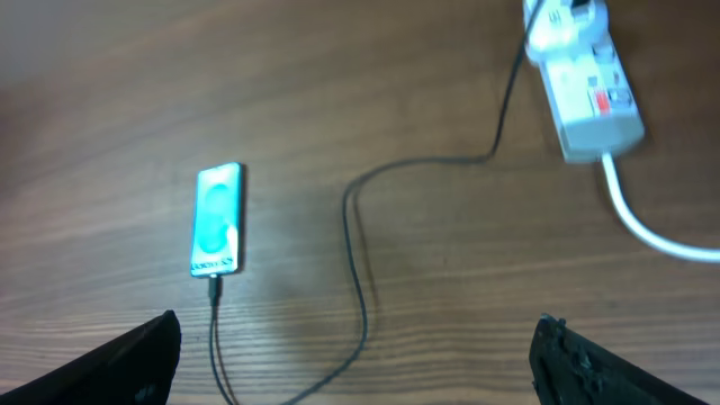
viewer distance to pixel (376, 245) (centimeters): 39.0
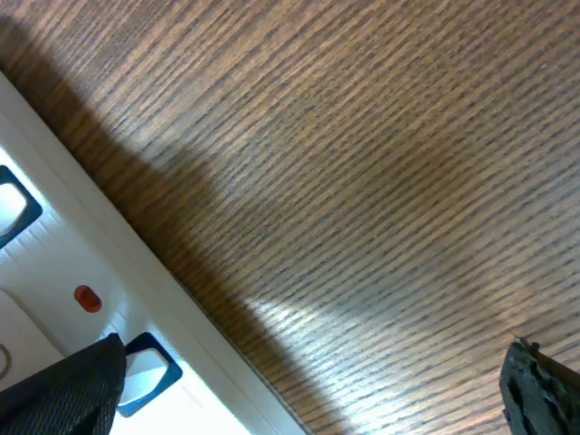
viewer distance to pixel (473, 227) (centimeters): 9.0
